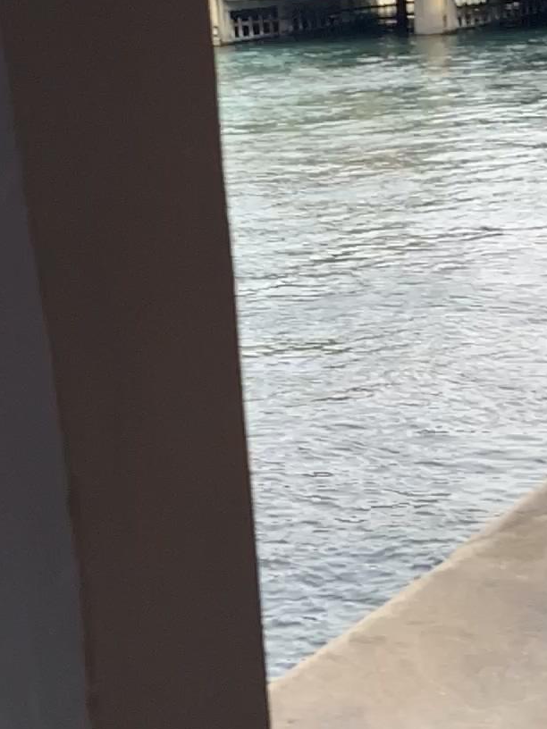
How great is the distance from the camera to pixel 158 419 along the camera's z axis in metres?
0.85

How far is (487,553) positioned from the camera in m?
1.84

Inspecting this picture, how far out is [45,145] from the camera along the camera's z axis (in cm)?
76

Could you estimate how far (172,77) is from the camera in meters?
0.81

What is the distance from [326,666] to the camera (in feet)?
5.26

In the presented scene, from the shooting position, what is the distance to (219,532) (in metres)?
0.92

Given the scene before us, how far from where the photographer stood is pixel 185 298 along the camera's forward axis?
85cm

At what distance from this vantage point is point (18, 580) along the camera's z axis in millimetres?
803
